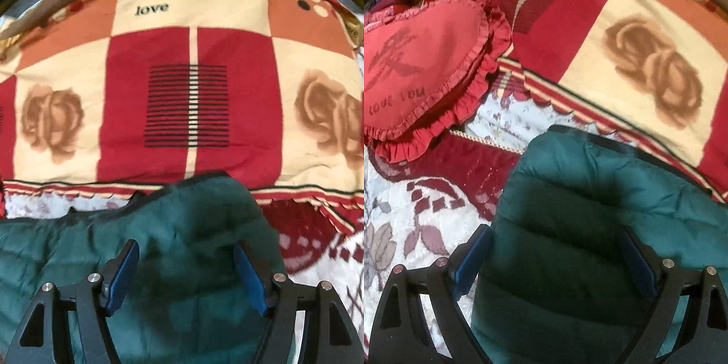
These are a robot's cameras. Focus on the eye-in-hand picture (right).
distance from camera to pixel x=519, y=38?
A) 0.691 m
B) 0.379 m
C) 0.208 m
C) 0.208 m
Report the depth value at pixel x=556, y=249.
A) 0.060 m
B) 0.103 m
B) 0.103 m
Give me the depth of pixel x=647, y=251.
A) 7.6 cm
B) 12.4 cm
A) 7.6 cm
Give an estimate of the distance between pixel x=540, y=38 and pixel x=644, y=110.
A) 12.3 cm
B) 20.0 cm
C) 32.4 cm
B) 20.0 cm
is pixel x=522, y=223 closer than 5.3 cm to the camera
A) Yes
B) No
B) No
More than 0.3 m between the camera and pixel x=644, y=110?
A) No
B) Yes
A) No
